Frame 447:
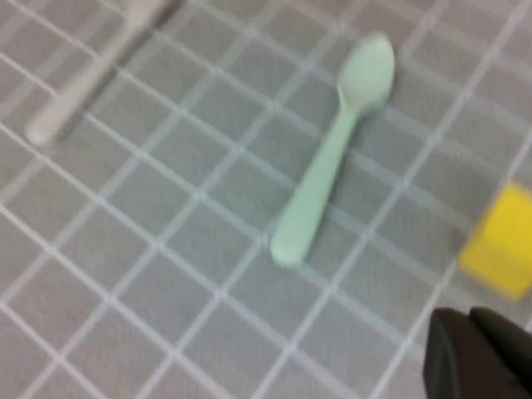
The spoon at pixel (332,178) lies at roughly 305 millimeters from the camera.
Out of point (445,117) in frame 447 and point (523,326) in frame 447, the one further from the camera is point (445,117) in frame 447.
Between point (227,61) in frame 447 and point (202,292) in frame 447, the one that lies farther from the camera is point (227,61) in frame 447.
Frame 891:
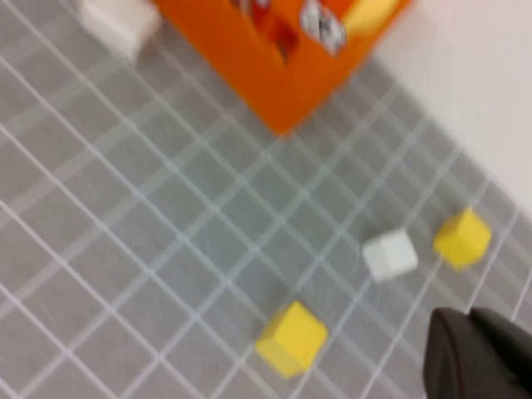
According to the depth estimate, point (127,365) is 350 millimeters from the camera.
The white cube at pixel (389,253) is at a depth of 448 millimeters.
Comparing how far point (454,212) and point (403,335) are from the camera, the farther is point (454,212).
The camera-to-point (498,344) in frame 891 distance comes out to 97 millimeters.
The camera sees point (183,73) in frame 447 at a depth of 344 millimeters.
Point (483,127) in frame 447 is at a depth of 324 millimeters.
